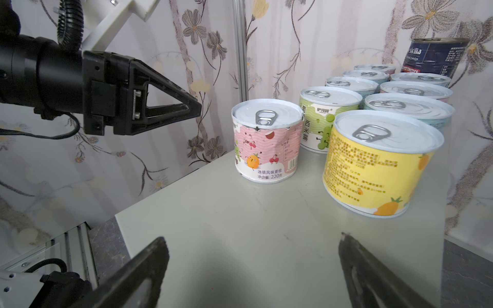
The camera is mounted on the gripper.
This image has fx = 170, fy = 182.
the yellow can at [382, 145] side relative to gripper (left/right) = right
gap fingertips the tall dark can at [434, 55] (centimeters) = 39.8
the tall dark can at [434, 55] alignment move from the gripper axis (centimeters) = 29.7 right, then 8.7 up
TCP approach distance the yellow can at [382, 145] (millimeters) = 50
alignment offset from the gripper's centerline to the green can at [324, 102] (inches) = 3.3 right, then 1.6 up
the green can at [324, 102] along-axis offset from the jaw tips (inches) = 5.4
